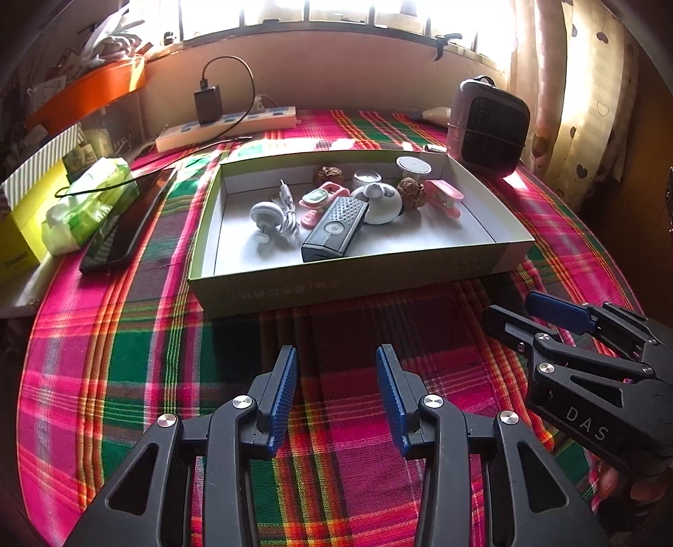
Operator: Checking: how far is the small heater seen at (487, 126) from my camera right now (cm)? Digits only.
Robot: 24.2
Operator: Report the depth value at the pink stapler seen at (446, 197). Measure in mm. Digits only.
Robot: 209
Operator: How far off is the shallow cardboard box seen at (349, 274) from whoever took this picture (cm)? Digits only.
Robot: 13.7
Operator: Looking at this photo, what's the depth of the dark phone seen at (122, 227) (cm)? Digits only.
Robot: 19.2
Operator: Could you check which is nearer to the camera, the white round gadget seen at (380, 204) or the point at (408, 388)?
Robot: point at (408, 388)
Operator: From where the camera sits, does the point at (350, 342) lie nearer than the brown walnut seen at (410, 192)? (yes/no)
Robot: yes
